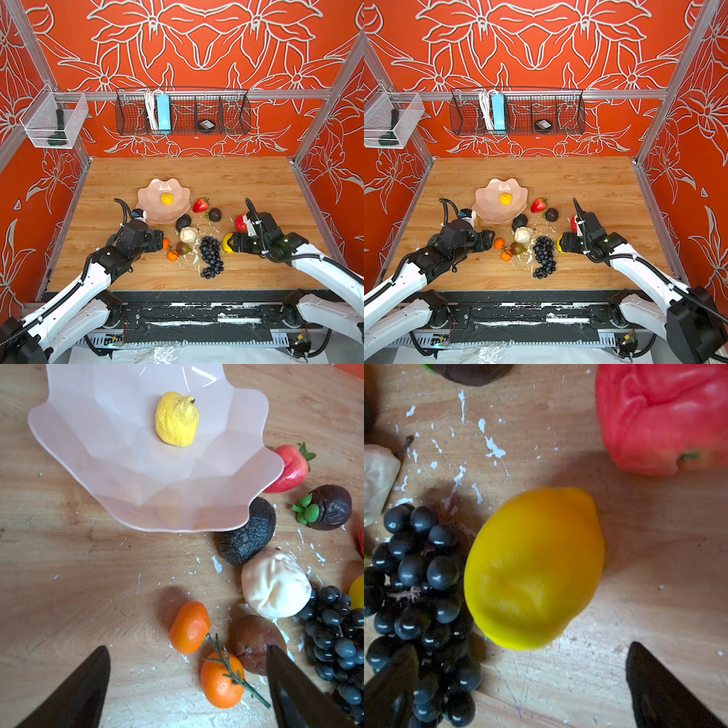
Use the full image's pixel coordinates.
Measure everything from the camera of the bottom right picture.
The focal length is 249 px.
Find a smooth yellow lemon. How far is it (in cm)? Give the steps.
Location: (534, 568)
Opposite edges: (488, 521), (585, 607)
Size in the image = √((585 - 488)² + (607 - 521)²) = 130 px
Real size ≈ 6.1 cm
Depth = focal length × real size / size in the image = 249 × 6.1 / 130 = 11.7 cm
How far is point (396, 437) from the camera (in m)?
0.219
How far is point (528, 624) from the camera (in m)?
0.111
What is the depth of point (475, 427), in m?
0.187
